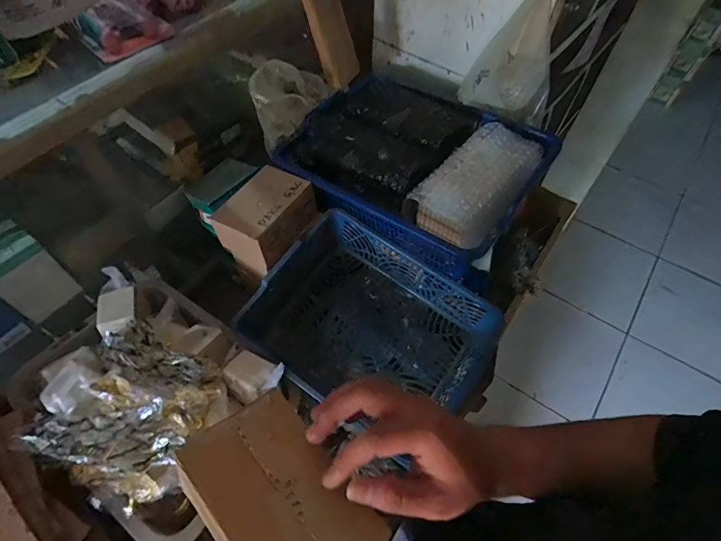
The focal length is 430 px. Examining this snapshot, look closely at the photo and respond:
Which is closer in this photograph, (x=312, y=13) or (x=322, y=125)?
(x=312, y=13)

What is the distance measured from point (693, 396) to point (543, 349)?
55.3cm

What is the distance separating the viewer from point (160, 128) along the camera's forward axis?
2.137ft

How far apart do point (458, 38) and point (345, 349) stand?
0.506 metres

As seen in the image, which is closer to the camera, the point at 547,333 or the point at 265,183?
the point at 265,183

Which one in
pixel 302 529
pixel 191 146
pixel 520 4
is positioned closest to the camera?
pixel 302 529

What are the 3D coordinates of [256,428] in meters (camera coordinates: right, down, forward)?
(-0.073, 0.110, 0.299)

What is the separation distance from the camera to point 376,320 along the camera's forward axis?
0.631m

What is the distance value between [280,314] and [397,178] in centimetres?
25.7

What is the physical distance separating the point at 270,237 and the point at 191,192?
0.569 feet

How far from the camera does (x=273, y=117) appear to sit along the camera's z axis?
62.7 centimetres

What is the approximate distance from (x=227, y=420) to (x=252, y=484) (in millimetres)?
46

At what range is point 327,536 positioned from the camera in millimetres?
267

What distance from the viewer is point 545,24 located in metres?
0.561

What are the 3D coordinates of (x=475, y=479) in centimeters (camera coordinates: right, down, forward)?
(7.5, 13.6, 27.8)

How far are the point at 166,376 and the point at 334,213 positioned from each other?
30.5 centimetres

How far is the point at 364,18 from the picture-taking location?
751 mm

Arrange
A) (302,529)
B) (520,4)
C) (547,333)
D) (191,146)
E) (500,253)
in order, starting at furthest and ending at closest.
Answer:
(547,333) > (500,253) > (191,146) > (520,4) > (302,529)

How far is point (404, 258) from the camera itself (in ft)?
1.972

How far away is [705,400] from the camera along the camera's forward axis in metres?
1.396

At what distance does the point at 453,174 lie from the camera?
22.03 inches

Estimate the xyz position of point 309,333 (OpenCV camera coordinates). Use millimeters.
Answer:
(-75, 92, 626)

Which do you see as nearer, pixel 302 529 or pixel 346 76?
pixel 302 529
